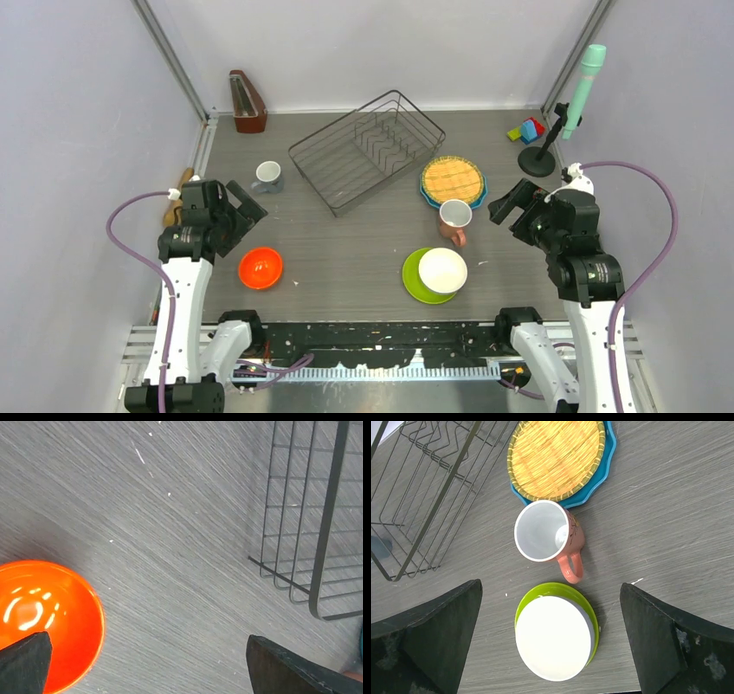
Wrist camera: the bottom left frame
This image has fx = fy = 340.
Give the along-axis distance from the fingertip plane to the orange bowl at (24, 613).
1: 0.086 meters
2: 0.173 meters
1

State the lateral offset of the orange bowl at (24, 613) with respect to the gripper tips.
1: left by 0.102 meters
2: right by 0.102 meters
1

